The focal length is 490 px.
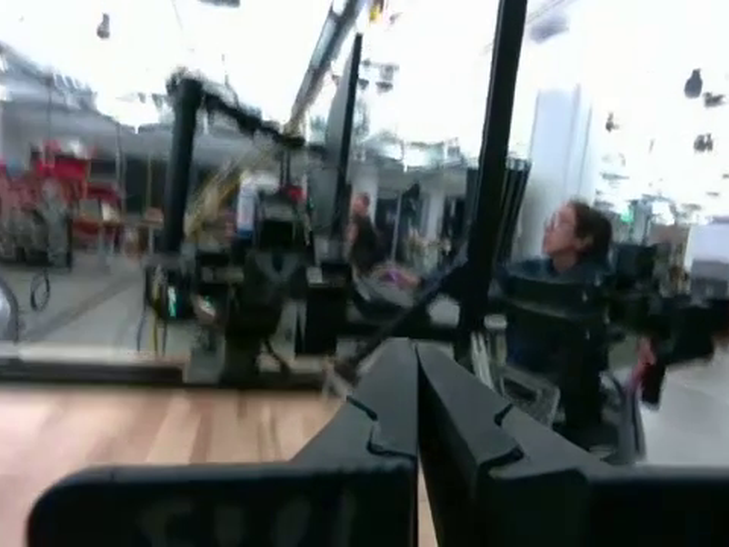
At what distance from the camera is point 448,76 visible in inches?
146.28

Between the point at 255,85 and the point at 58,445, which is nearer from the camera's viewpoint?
the point at 58,445

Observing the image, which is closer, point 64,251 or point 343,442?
point 343,442

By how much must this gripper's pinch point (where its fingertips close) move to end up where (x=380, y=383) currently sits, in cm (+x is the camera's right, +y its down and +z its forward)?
(-1.0, -0.1, -2.6)

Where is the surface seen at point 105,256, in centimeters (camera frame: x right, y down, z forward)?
(-202.8, -13.7, 387.9)

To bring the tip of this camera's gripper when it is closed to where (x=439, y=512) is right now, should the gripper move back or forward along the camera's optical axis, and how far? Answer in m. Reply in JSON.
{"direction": "back", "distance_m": 0.027}

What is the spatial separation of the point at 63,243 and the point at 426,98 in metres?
2.973

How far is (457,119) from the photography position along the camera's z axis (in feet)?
12.398

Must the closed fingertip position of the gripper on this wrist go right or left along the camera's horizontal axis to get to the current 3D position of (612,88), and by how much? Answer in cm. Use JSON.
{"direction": "right", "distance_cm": 179.5}

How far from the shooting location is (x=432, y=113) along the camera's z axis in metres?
3.778

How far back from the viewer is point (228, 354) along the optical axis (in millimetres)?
625

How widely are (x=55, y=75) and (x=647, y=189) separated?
4393mm

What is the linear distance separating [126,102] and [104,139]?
322mm

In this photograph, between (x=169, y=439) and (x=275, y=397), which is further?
(x=275, y=397)

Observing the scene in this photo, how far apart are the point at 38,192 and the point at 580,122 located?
4027mm

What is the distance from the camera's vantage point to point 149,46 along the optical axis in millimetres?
3564

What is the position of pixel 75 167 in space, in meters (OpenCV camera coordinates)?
(-2.163, -0.789, 3.704)

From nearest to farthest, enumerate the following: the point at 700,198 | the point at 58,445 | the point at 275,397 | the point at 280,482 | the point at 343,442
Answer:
the point at 280,482 → the point at 343,442 → the point at 58,445 → the point at 275,397 → the point at 700,198

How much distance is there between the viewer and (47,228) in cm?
371.2

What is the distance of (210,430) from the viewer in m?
0.460

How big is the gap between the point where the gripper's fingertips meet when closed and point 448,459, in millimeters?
33

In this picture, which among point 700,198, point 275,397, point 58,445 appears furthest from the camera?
point 700,198

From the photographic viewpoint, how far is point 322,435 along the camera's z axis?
6.7cm

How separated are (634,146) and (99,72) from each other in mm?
3943

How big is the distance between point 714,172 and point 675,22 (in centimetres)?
107.2

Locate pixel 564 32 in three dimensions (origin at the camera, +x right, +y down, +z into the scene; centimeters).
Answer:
(143.6, -173.0, 349.4)

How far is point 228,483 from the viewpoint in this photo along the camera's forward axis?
3.6cm
